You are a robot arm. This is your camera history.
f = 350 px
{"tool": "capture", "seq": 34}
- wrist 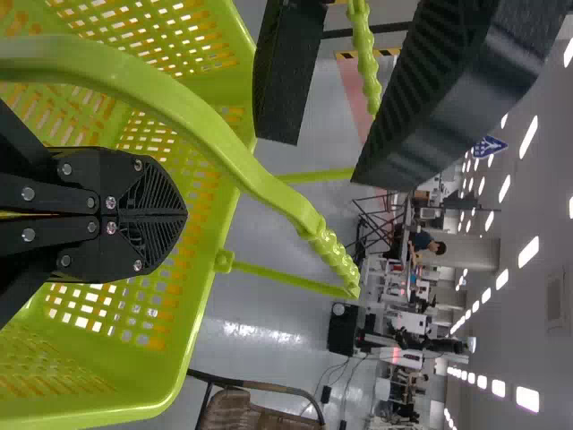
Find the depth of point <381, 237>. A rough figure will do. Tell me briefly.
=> 5.4 meters.
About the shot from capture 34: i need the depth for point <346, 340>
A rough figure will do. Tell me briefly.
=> Depth: 4.1 meters.
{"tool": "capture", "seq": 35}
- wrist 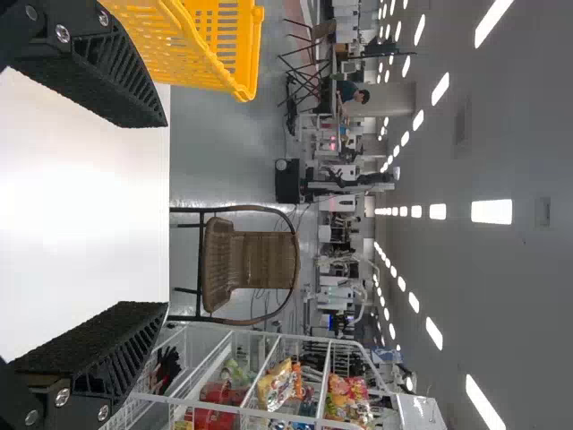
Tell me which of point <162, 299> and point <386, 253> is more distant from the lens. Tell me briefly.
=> The farther one is point <386, 253>.
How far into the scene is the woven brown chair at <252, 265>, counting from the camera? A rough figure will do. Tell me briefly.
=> Somewhere near 1.9 meters.
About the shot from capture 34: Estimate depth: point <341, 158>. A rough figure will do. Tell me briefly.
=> Looks like 4.3 meters.
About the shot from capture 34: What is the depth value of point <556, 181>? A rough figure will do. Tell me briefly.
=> Looks like 5.2 meters.
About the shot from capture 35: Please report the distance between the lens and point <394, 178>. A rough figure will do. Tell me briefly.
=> 4.6 meters from the camera.
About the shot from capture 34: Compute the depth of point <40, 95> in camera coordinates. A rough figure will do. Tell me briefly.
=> Depth: 0.3 meters.
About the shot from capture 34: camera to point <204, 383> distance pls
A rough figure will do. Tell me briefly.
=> It's roughly 1.9 meters from the lens.
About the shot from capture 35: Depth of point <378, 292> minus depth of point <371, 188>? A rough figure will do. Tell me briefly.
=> By about 5.5 meters.
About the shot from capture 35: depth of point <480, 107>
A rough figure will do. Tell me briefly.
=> Maybe 4.7 meters.
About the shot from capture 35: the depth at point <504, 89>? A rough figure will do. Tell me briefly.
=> Around 4.0 meters.
